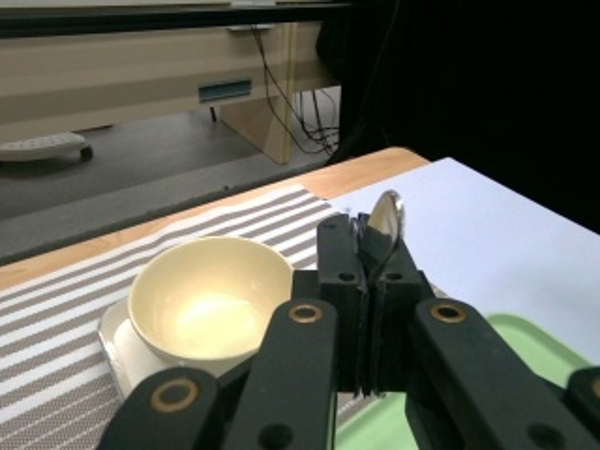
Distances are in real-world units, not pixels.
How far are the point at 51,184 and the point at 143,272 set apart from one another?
152.9 centimetres

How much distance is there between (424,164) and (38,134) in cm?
115.9

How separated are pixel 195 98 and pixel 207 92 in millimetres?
46

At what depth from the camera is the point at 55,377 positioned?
304 millimetres

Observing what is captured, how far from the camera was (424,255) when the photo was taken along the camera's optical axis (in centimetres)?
44.8

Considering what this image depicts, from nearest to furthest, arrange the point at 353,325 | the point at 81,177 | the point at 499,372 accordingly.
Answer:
1. the point at 499,372
2. the point at 353,325
3. the point at 81,177

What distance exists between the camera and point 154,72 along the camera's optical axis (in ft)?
4.389

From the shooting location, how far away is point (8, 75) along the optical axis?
44.23 inches

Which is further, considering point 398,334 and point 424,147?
point 424,147

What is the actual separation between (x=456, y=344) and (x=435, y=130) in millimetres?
1473

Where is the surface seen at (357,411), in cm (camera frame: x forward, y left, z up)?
(28.5, -4.1, -13.2)

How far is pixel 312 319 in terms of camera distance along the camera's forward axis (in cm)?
7.0

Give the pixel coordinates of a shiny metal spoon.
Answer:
[383, 224]

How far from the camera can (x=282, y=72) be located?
5.257 feet

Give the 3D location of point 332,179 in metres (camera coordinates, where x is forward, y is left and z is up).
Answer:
(0.604, -0.049, 0.068)

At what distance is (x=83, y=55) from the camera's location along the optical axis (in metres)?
1.197

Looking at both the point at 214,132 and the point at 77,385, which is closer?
the point at 77,385

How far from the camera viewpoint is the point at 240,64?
1.490 meters
